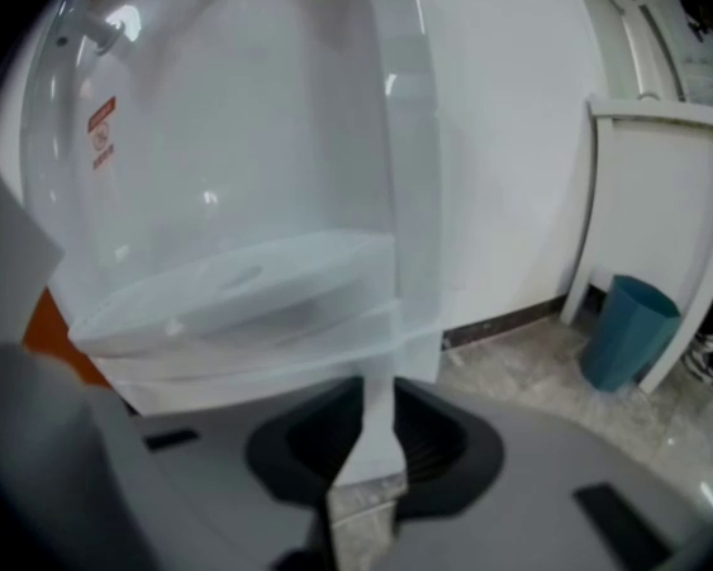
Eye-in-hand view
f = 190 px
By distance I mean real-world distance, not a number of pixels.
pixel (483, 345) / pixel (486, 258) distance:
310 mm
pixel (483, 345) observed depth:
532 mm
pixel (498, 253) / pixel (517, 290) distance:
176 mm
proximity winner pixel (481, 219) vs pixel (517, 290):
pixel (481, 219)
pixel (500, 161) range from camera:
295 mm
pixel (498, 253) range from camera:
399 mm
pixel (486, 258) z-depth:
403 mm
